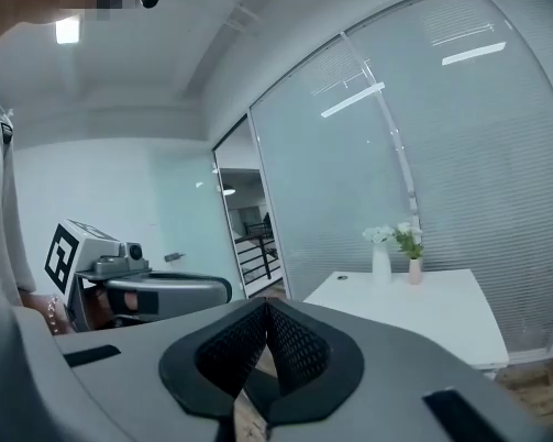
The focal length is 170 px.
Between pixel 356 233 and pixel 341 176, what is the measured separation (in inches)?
14.84

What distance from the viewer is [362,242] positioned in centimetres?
99.5

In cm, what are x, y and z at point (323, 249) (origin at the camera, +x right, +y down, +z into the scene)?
(34.2, 20.4, 117.9)

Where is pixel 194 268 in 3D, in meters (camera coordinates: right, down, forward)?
(-0.908, 0.540, 1.689)

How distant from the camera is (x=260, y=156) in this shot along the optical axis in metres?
1.444

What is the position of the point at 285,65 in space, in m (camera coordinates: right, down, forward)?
(0.088, -1.247, 1.025)

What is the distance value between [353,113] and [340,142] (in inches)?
7.77

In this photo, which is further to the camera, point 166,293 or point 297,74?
point 297,74

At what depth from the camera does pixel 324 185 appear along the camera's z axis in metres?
1.093

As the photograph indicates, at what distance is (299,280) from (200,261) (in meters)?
1.122

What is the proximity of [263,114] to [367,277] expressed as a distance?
4.831 feet

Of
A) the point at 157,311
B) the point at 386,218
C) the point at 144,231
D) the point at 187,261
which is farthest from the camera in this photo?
the point at 187,261

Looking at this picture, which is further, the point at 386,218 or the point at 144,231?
the point at 144,231

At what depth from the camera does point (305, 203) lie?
4.019 ft

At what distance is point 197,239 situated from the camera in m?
1.768

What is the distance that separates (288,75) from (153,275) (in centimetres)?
153.4

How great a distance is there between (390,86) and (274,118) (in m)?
0.887

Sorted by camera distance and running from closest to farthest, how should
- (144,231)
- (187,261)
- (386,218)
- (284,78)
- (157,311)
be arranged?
(157,311) → (386,218) → (284,78) → (144,231) → (187,261)

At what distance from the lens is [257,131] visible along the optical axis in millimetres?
1388

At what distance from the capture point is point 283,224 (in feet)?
4.587

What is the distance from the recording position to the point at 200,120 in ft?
6.479

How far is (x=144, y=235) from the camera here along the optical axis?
1.378m
